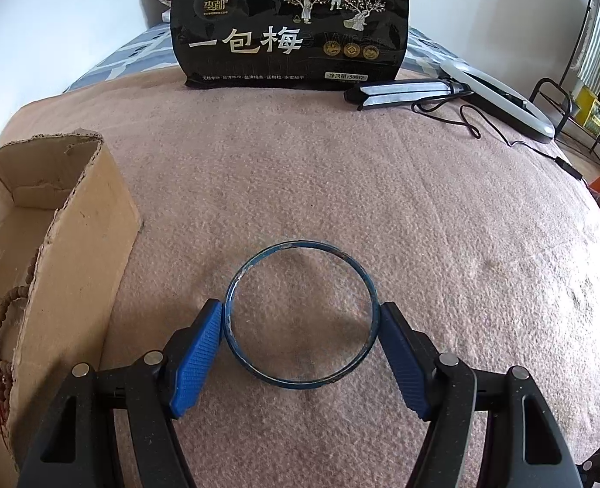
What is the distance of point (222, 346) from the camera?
0.112 meters

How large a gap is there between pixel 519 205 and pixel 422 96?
6.24 inches

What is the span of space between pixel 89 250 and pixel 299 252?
10.4cm

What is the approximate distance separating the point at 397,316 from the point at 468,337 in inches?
2.33

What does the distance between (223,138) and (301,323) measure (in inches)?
5.92

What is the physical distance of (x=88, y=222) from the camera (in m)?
0.087

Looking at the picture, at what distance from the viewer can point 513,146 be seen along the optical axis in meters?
0.252

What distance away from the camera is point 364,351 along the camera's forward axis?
4.28 inches

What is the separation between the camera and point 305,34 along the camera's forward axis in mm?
198

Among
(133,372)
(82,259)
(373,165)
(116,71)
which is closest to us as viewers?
(133,372)

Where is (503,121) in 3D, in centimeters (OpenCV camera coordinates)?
(30.4, -17.9, 28.5)

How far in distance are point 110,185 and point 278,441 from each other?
135 millimetres

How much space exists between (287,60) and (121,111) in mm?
185

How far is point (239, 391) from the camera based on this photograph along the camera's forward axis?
10.1 cm

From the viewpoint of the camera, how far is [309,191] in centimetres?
16.7

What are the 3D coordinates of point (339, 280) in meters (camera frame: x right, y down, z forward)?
(0.020, 0.018, 0.134)

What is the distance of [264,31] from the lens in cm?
19.4

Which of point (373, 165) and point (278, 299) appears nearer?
point (278, 299)

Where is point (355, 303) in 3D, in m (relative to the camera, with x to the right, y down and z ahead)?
(0.027, 0.029, 0.128)

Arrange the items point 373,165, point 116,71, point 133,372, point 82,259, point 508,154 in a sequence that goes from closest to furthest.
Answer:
point 133,372
point 82,259
point 373,165
point 508,154
point 116,71

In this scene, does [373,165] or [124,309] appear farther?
[373,165]

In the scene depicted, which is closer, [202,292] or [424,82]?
[202,292]

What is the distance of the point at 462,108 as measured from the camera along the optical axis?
0.269m
